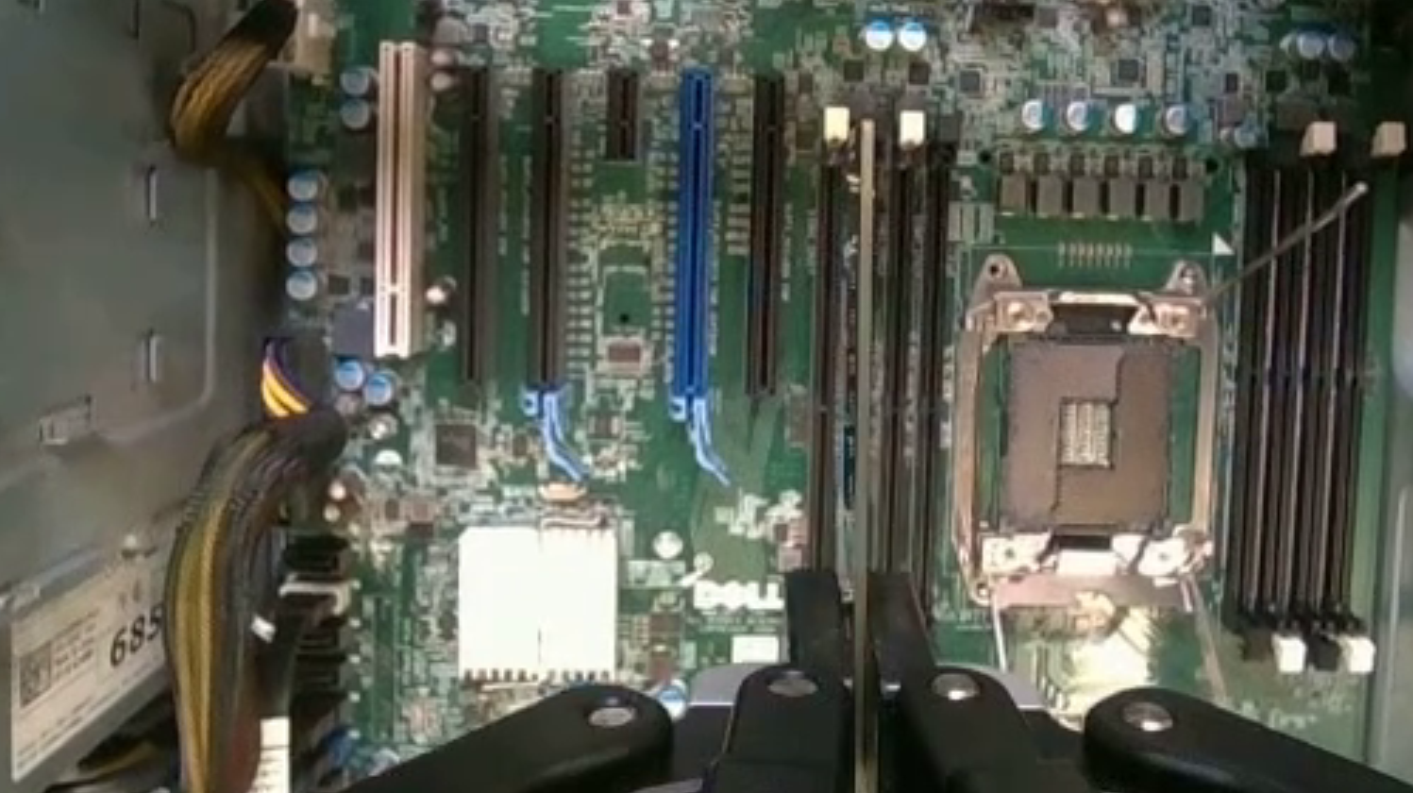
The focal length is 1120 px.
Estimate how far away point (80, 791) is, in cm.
24.2
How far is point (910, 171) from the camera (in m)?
0.311
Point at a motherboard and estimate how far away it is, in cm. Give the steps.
Location: (729, 256)
Edge pixels: (287, 321), (1388, 305)
Span in pixels = sqrt((1388 - 287)^2 + (321 - 305)^2) = 1101 px
Actual span ≈ 31.9 cm
Distance from the camera = focal length * actual span / span in pixels = 1120 * 31.9 / 1101 = 32.5 cm
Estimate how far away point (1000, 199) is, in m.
0.314
